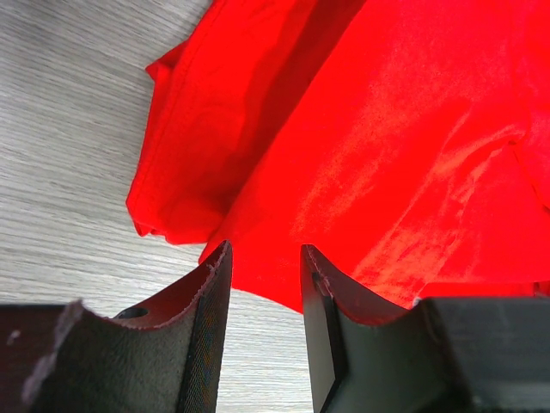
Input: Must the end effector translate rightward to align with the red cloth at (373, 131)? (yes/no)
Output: Yes
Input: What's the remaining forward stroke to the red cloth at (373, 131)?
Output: Roughly 6.3 centimeters
